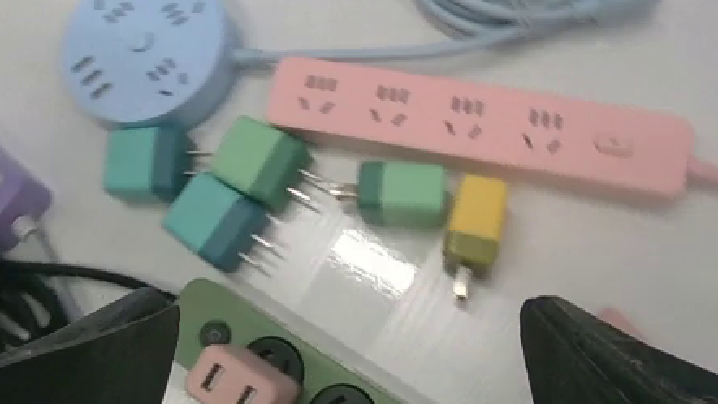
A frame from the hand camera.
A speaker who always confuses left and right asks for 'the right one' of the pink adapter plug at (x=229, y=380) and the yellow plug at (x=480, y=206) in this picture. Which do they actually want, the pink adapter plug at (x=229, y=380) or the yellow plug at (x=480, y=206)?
The pink adapter plug.
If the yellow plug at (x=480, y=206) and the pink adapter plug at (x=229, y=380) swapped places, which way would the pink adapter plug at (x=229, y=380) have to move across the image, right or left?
Right.
